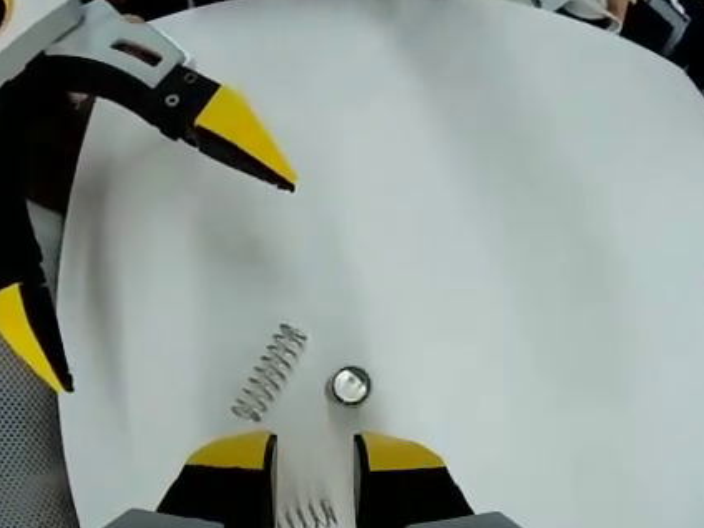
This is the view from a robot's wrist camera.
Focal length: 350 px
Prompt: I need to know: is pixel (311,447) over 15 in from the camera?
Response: No

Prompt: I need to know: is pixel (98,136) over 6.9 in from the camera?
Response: Yes

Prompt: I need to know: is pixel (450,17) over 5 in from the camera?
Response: Yes

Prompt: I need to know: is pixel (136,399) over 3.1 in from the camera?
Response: Yes

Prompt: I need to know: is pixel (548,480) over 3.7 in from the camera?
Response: Yes

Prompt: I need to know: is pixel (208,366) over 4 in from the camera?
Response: Yes

